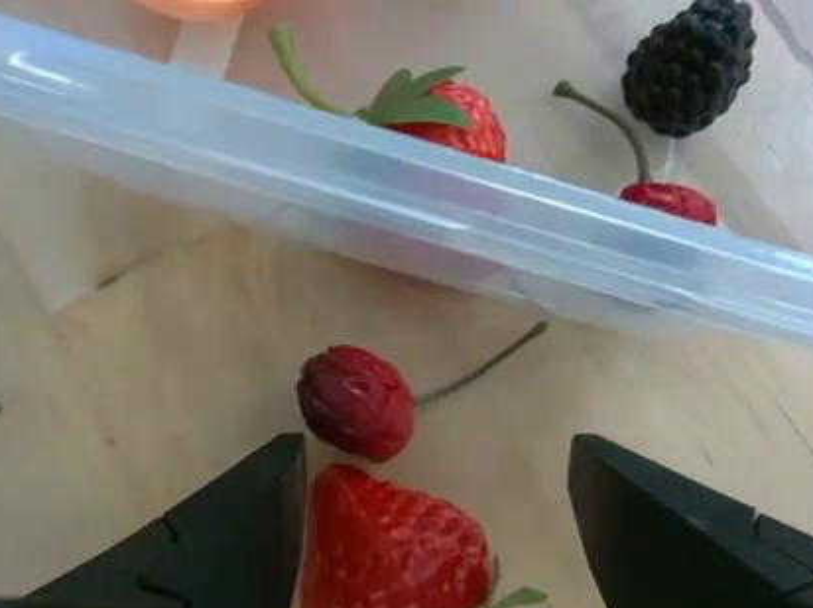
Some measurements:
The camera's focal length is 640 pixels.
In a y-up frame laid over the photo, is the y component of the offset vector from the blackberry seen at (691, 65) toward the red plastic strawberry seen at (388, 567) positive or negative? negative
Spin the picture a full turn in its own plane. Which side of the blackberry seen at (691, 65) is the stem seen at (481, 370) on then, right or left? left
In the camera's view, which way, left or right, should the blackberry seen at (691, 65) be pushed to move it away from the gripper? right
